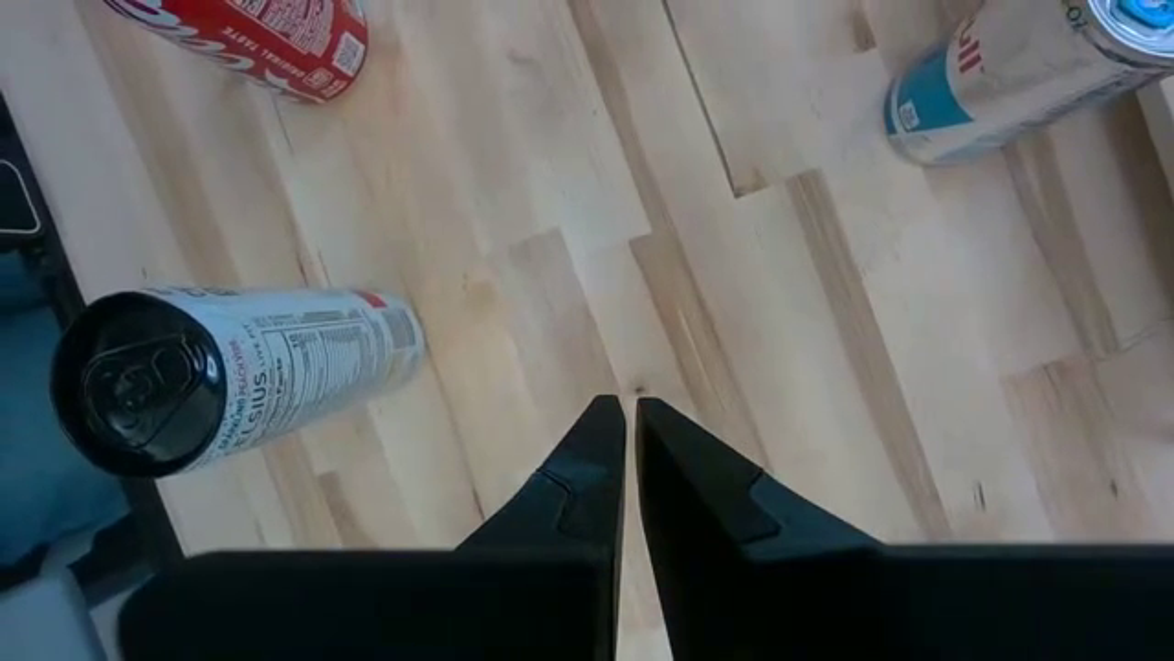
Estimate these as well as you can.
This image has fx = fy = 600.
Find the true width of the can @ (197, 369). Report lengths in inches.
My estimate is 2.0 in.
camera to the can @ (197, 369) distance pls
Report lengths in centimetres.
16.9 cm, roughly.
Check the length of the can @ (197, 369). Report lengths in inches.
Looks like 5.6 in.
